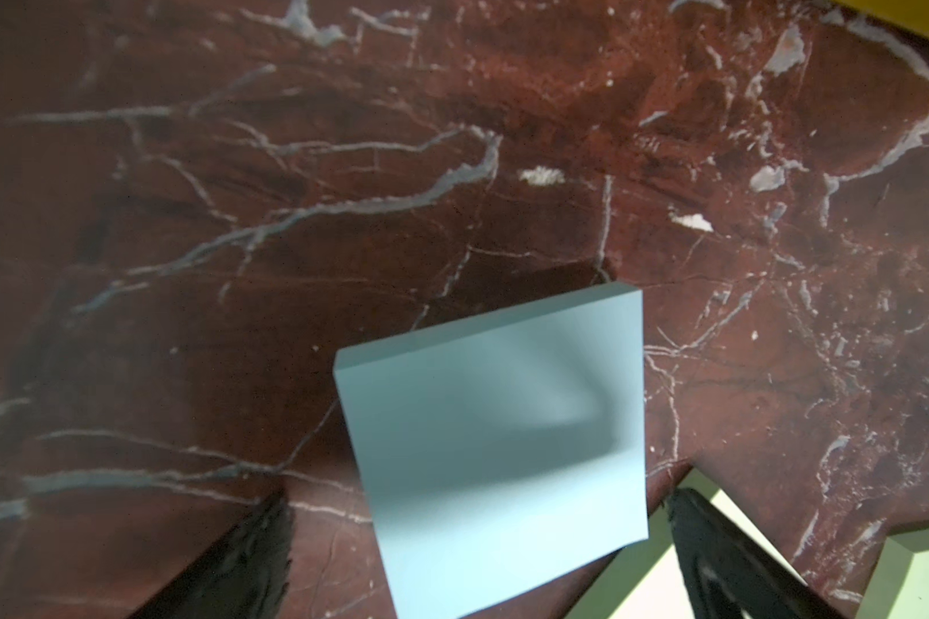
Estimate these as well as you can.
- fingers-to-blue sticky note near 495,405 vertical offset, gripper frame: Up by 1 in
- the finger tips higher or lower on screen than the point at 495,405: Lower
